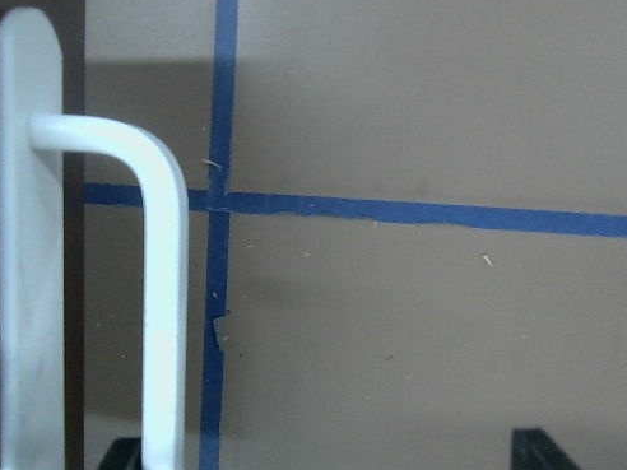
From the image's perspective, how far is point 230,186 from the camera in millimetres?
269

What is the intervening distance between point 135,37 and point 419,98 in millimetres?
131

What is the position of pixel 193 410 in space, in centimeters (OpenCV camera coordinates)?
(-5.8, 8.5, 28.3)

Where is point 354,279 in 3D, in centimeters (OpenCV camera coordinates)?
(1.9, 2.0, 27.2)

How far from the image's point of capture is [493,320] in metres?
0.272

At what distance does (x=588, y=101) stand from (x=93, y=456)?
28.4 centimetres

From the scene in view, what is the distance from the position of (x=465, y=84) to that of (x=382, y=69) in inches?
1.45

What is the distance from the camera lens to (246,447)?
0.931 ft

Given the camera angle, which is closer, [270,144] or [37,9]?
[37,9]

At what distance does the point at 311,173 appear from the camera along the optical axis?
267 mm

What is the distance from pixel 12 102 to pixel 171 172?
39mm

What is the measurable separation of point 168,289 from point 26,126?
5.0 cm

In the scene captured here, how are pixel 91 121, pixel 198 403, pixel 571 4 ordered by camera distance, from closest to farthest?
pixel 91 121, pixel 571 4, pixel 198 403

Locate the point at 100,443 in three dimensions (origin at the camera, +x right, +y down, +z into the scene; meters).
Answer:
(-0.105, 0.103, 0.286)

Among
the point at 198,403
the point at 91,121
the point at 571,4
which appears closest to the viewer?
the point at 91,121

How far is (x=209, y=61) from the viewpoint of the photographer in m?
0.263

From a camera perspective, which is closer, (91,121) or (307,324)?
(91,121)

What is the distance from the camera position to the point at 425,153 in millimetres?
264

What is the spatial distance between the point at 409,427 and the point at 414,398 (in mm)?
14

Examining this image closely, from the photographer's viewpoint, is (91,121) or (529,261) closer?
(91,121)

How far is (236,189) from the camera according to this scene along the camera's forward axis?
0.884 ft

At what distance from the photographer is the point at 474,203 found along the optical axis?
26.6 cm

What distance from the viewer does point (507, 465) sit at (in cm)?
28.0
